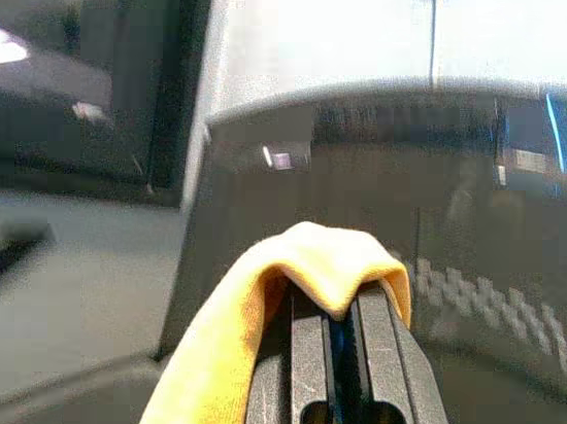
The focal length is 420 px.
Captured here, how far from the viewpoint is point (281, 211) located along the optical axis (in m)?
0.391

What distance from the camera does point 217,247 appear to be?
1.389 feet

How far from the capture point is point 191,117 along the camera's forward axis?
639 mm

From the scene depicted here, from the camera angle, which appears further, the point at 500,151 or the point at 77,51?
the point at 77,51

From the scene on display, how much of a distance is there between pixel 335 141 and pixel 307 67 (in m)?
0.311

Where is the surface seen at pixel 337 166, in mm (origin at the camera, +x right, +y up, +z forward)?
(47, 40, 366)

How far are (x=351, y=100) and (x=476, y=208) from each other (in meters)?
0.145

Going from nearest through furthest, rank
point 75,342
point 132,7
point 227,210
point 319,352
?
1. point 319,352
2. point 227,210
3. point 75,342
4. point 132,7

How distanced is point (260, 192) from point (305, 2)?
1.305 ft

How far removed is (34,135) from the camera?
0.485 meters

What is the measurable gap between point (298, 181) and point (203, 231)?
11.8 cm

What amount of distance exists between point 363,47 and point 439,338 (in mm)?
429

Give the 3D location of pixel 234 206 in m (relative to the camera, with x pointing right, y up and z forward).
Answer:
(-0.049, 0.006, 0.419)

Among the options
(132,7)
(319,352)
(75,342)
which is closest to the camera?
(319,352)

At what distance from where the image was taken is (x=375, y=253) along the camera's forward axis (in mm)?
87

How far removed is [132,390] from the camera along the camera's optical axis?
373 millimetres

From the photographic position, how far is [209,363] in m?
0.072

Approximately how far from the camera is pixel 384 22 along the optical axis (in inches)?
22.71

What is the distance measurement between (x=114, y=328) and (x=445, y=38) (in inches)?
22.63

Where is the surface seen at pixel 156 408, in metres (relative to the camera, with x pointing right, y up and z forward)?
(-0.022, -0.035, 0.073)

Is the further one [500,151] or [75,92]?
[75,92]

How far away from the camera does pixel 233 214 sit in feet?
1.374
